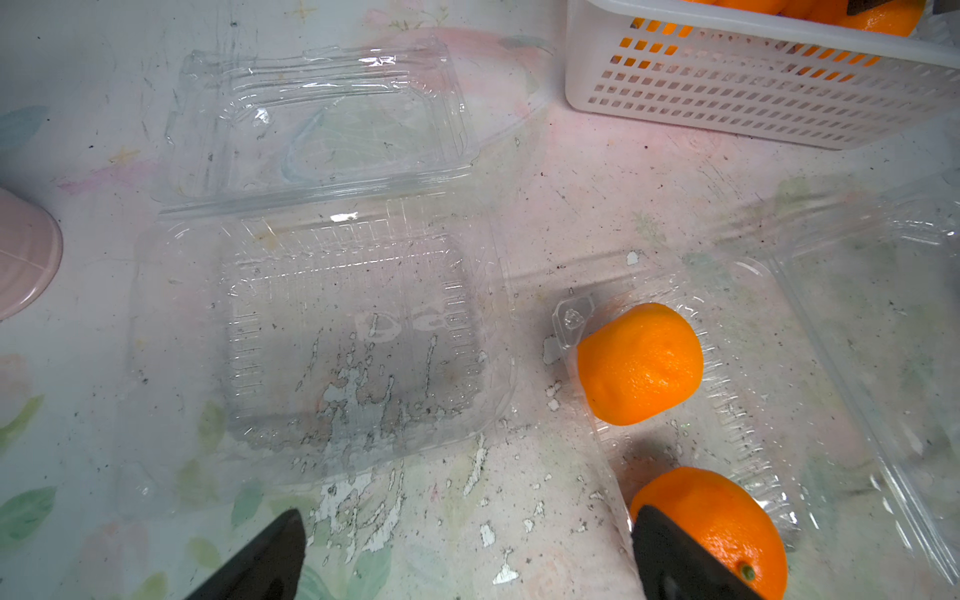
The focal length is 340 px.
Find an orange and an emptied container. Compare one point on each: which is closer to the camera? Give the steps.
Orange: pixel (708, 505), depth ≈ 18.2 cm
Emptied container: pixel (321, 346), depth ≈ 23.9 cm
Comparison: 18.2 < 23.9
Closer to the camera: orange
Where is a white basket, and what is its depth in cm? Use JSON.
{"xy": [665, 61], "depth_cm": 24.2}
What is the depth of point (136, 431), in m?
0.219
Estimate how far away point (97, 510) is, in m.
0.207
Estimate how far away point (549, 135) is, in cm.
29.7
